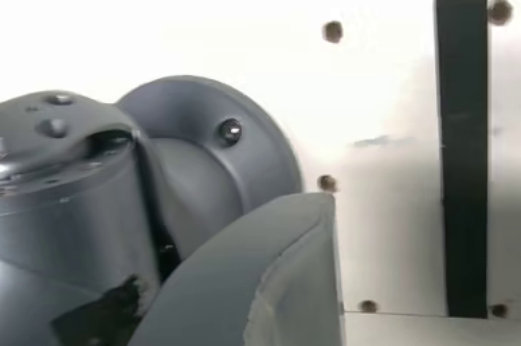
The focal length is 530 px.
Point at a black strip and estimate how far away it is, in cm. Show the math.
Location: (462, 7)
Endpoints: (441, 152), (488, 152)
Size in the image = 488 - 441 = 47 px
True size ≈ 1.9 cm
Depth = focal length × true size / size in the image = 530 × 1.9 / 47 = 21.4 cm
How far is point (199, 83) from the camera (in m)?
0.225
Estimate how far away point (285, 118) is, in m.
0.234
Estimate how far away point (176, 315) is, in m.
0.085
